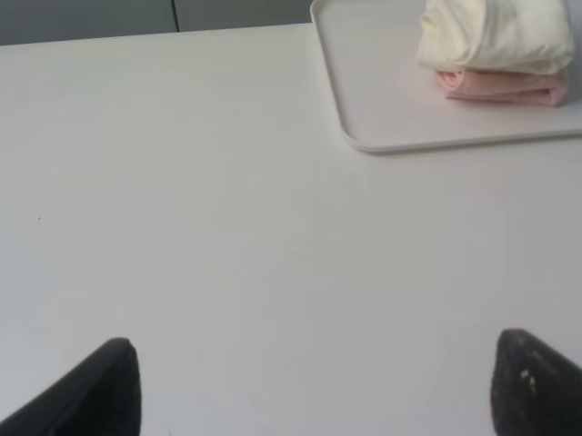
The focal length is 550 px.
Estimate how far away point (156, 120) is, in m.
0.542
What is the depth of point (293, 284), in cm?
42.6
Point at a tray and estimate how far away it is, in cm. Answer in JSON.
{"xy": [382, 119], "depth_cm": 55.1}
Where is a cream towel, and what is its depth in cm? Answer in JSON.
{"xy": [491, 31], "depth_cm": 51.5}
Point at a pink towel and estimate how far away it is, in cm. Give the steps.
Position in the image: (500, 84)
Edge pixels: (443, 87), (567, 88)
Apparent span = sqrt((567 - 443)^2 + (88 - 87)^2) = 124 px
True span: about 12.3 cm
Distance = focal length * true span / apparent span = 550 * 12.3 / 124 = 54.6 cm
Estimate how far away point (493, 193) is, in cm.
49.5
